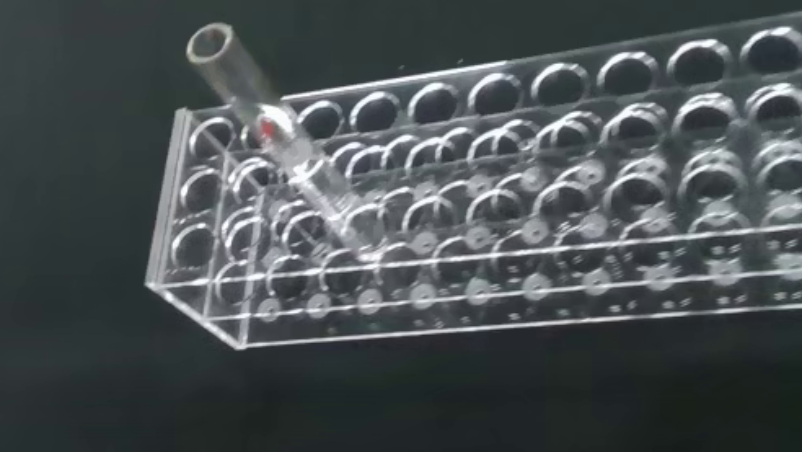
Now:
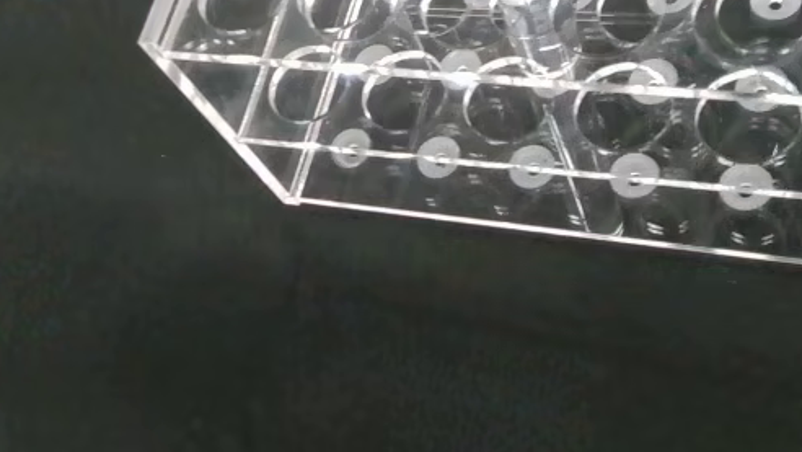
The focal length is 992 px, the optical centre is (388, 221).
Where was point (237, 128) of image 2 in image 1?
[202, 313]
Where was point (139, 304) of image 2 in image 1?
[162, 427]
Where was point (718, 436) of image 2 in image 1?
[484, 426]
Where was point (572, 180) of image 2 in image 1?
[391, 306]
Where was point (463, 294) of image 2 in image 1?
[346, 380]
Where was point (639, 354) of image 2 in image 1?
[441, 392]
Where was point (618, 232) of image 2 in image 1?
[421, 328]
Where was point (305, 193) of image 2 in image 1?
[248, 341]
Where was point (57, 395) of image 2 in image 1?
out of view
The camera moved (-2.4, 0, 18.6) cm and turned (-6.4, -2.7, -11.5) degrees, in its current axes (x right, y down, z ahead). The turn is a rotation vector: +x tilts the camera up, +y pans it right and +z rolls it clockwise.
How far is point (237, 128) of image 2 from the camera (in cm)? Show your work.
Match in image 1: (202, 313)
Lens distortion: small
Corrected for the turn = (202, 313) rotated by (6.4, 2.7, 11.5) degrees = (247, 169)
Disparity in y = 169 - 128 = 41 px
Pixels from centre = 169 - 221 = -52 px
Depth = (focal length * move down - pixels from centre * move ahead) / disparity = (992 * 0 - (-52) * 18.6) / 41 = (0 - (-967.2)) / 41 = 967.2 / 41 = 23.6 cm
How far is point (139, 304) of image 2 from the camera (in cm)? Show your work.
Match in image 1: (162, 427)
Lens distortion: small
Corrected for the turn = (162, 427) rotated by (6.4, 2.7, 11.5) degrees = (189, 270)
Disparity in x = 189 - 139 = 50 px
Pixels from centre = 189 - 388 = -199 px
Depth = (focal length * move right - pixels from centre * move ahead) / disparity = (992 * (-2.4) - (-199) * 18.6) / 50 = (-2380.8 - (-3701.4)) / 50 = 1320.6 / 50 = 26.4 cm
